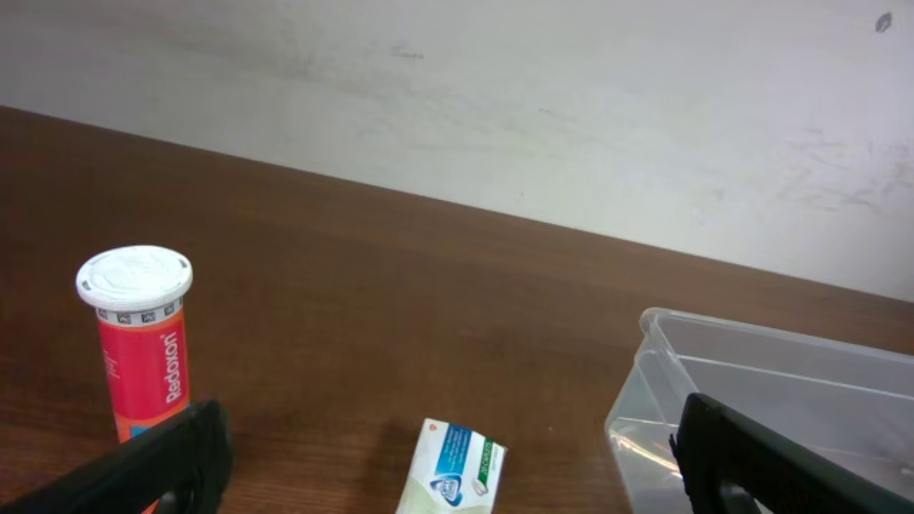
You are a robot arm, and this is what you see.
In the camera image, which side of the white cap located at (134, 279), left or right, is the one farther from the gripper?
left
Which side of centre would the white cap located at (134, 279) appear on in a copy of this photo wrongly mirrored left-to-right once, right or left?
right
